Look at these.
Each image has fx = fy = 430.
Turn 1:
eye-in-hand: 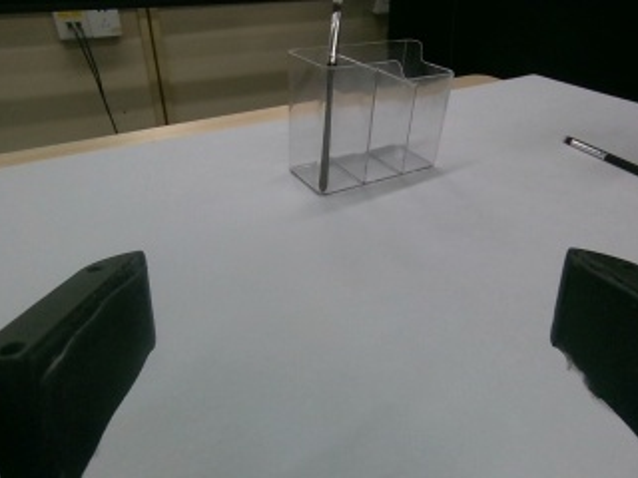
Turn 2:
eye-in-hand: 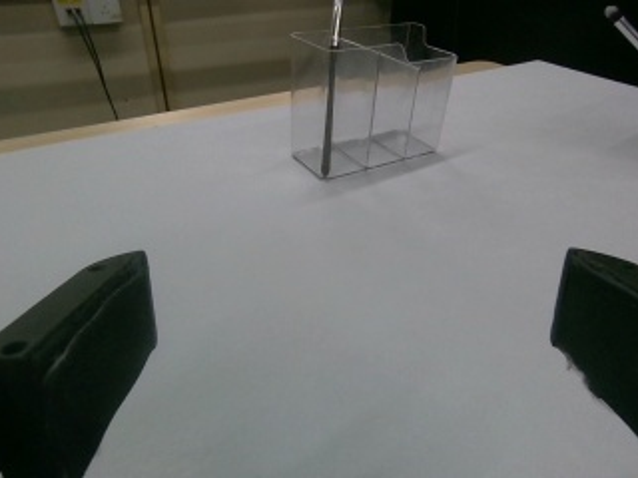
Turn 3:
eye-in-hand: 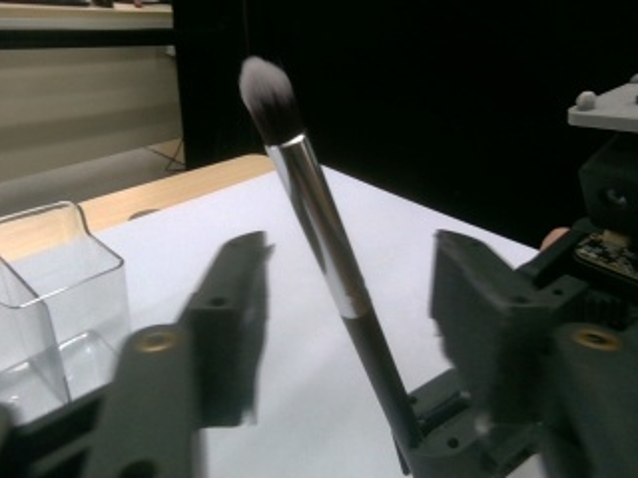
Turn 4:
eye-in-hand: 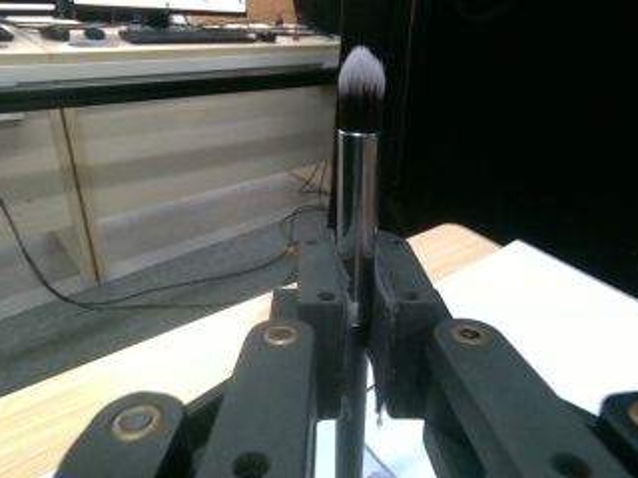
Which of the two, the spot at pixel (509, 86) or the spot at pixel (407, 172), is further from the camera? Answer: spot at pixel (407, 172)
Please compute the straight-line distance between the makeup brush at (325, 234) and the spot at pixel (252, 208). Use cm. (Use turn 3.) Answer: 41.9
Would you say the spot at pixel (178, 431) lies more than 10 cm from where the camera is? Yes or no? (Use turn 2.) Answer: Yes
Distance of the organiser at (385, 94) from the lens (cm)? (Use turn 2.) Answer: 33.3
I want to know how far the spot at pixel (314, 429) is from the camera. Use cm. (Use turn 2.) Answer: 18.1
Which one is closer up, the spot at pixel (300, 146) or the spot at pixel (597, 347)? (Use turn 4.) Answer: spot at pixel (597, 347)
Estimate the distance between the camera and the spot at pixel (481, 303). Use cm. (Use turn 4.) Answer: 46.4
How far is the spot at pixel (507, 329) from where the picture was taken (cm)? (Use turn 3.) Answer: 7.5
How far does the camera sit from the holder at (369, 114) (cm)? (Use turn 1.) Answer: 32.9
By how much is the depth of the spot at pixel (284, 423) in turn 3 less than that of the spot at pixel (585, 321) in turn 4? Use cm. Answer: 19.6
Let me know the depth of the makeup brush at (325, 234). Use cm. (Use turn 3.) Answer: 7.9
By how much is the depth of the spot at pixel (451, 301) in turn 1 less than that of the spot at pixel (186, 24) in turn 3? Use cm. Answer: 97.1
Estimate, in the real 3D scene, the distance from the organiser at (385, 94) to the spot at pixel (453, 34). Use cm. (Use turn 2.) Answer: 137.9
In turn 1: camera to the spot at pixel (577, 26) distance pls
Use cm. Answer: 111.0
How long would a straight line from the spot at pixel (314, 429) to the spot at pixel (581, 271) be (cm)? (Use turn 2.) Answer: 13.2
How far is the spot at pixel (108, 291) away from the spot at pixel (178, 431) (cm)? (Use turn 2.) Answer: 12.7
